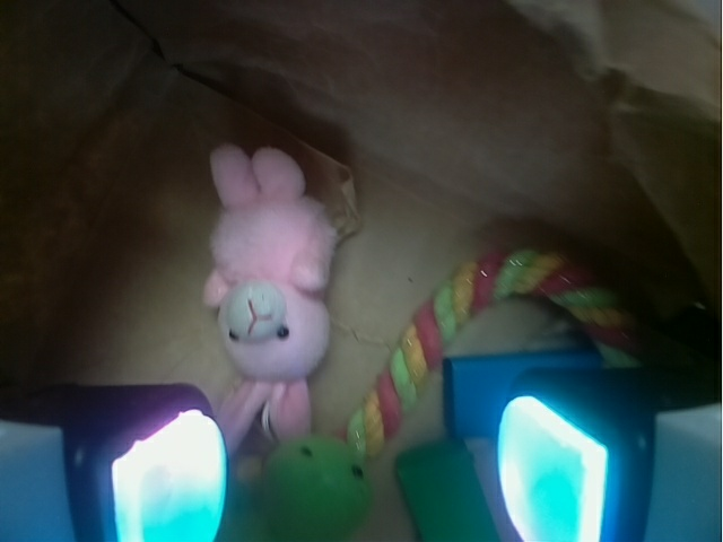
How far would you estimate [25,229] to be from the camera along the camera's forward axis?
130 millimetres

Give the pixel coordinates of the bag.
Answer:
[452,125]

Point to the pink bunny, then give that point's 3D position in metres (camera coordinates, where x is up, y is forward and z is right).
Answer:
[270, 299], at (-0.007, 0.111, -0.022)

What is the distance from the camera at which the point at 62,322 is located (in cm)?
14.2

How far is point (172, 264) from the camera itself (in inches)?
5.84

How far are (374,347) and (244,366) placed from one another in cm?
5.6

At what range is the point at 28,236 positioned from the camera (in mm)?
132

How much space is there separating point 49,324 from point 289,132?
0.12 m

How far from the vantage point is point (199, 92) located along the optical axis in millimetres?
150

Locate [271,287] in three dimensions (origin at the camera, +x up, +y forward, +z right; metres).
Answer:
(-0.003, 0.114, -0.022)

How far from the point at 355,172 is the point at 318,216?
0.04 m

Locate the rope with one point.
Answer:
(435, 328)

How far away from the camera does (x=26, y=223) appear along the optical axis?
0.13 m

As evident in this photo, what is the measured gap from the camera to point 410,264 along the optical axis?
156mm

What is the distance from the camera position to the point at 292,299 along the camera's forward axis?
0.12 meters

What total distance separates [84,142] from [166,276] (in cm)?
5.9

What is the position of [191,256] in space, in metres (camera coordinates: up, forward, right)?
(0.008, 0.149, -0.061)
